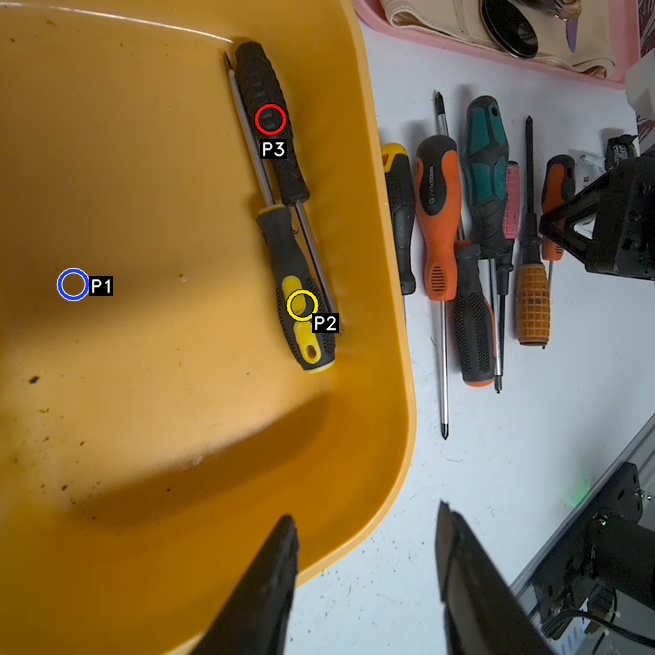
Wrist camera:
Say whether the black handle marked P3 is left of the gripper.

Yes.

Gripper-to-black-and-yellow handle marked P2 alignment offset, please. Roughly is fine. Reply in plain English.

Translate 0.03 m left and 0.01 m up.

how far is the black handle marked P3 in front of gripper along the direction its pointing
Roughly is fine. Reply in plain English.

I'd say 0.14 m.

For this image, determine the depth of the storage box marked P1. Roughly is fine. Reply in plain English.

Somewhere near 0.15 m.

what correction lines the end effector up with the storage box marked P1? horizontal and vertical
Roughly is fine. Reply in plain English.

You'd go 0.12 m left and 0.03 m up.

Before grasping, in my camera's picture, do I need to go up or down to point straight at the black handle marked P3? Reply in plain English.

Go up.

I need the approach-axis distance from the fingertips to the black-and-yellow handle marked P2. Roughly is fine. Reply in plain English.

0.11 m or so.

